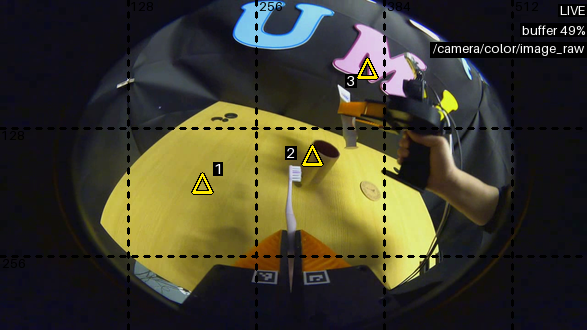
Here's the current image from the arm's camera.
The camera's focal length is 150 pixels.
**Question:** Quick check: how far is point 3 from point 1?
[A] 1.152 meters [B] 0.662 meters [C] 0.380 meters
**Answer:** B

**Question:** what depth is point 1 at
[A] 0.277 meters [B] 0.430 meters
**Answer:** A

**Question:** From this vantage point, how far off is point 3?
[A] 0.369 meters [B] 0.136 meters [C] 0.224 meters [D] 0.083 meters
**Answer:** A

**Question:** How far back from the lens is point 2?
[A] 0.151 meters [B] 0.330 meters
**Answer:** B

